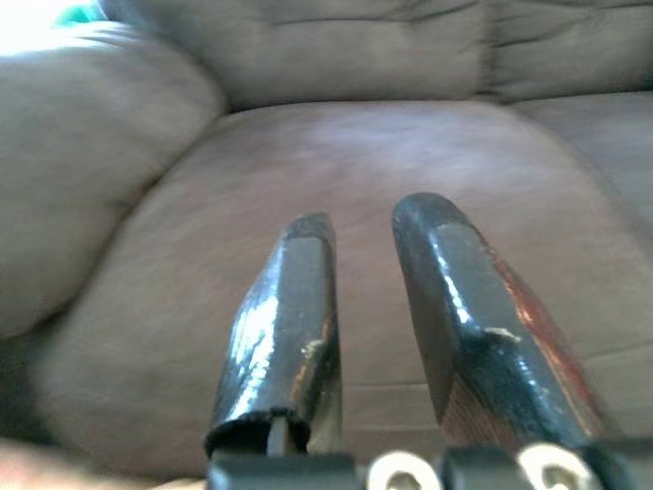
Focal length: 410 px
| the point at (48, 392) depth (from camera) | 31 cm. |
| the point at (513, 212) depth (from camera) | 35 cm. |
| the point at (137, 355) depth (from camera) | 30 cm. |
